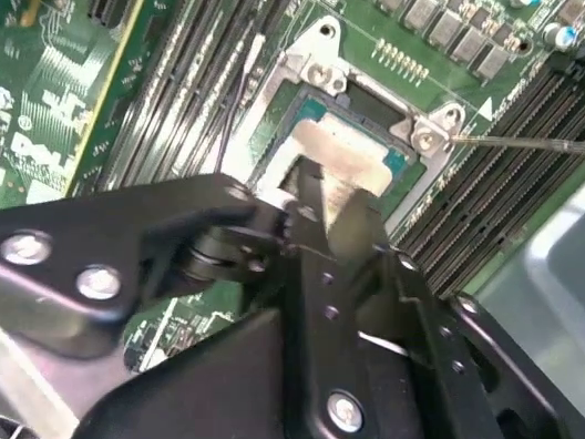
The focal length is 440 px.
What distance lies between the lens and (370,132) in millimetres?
166

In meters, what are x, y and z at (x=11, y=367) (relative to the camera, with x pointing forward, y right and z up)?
(0.061, -0.039, -0.020)

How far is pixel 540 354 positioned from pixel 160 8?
6.96 inches

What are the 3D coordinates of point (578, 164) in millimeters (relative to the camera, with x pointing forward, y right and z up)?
(168, 112, 21)

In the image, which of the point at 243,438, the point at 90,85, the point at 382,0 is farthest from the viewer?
the point at 90,85

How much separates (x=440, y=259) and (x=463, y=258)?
10 mm

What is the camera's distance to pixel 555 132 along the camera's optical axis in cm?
16.4

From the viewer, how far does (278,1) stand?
0.485 ft

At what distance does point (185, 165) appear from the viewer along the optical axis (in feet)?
0.574

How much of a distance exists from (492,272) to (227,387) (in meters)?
0.162

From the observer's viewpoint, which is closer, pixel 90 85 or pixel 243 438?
pixel 243 438

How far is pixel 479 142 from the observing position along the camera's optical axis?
0.546 ft

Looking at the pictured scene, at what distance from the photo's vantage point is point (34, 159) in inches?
7.00

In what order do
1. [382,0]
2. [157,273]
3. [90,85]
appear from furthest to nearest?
[90,85] > [382,0] > [157,273]

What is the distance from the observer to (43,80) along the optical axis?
0.536 ft

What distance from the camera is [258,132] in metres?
0.168

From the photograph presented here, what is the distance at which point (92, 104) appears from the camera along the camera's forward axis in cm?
16.8

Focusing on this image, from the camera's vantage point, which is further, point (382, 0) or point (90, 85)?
point (90, 85)

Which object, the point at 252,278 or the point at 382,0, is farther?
the point at 382,0

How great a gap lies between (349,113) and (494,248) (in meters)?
0.088

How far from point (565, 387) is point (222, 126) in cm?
15.1

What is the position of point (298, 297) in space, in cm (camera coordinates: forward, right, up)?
(8.3, 0.1, -1.5)

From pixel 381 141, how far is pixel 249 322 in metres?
0.107
